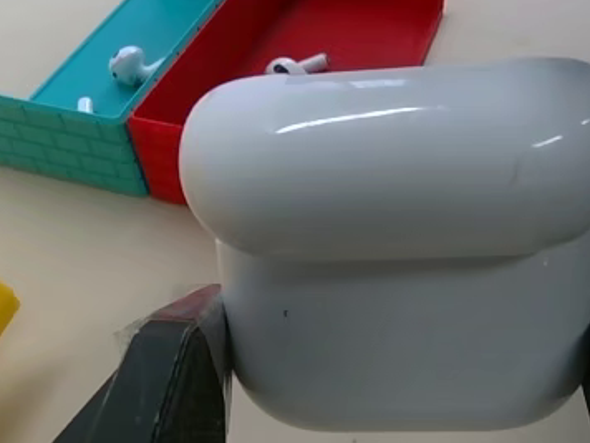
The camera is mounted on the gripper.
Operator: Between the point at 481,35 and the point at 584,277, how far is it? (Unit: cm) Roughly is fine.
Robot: Approximately 26 centimetres.
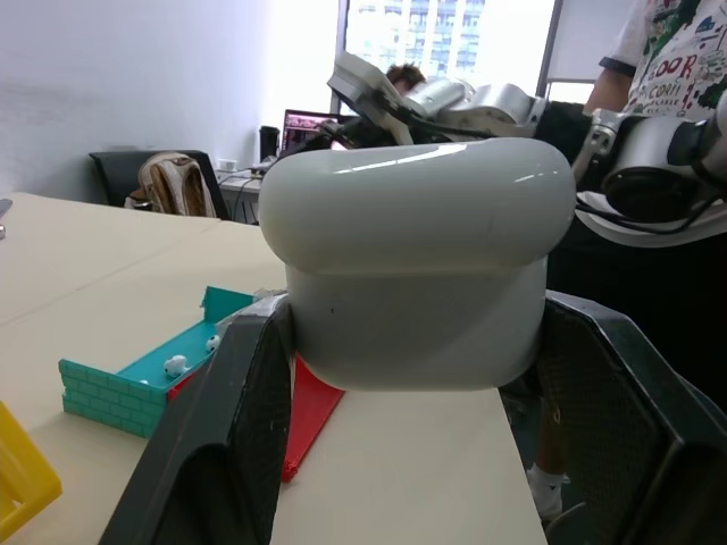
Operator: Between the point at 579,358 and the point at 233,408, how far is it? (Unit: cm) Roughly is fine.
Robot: Approximately 6 centimetres.
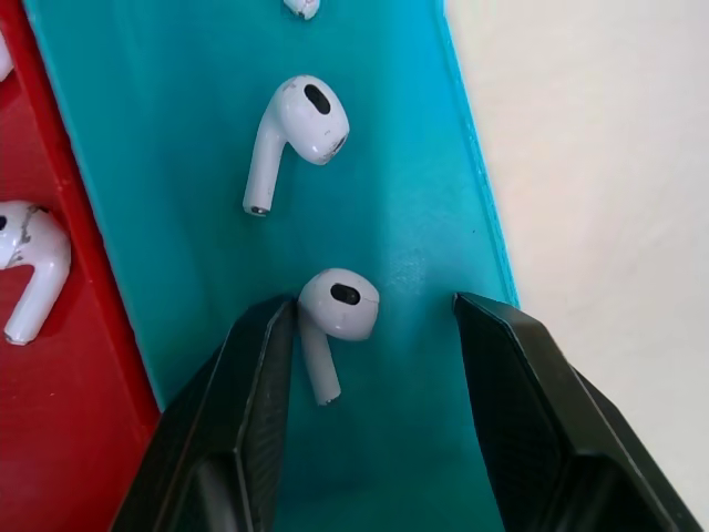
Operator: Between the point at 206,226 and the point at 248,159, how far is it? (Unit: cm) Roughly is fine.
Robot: Approximately 2 centimetres.
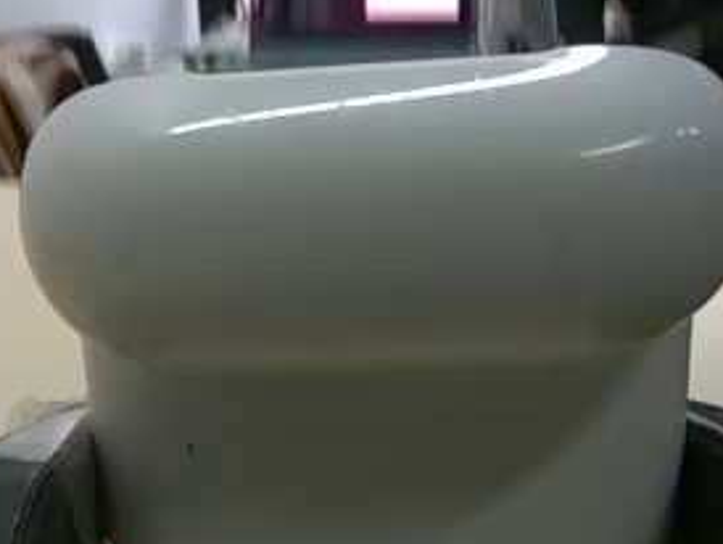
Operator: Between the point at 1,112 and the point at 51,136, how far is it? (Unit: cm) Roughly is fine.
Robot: Approximately 110 centimetres.
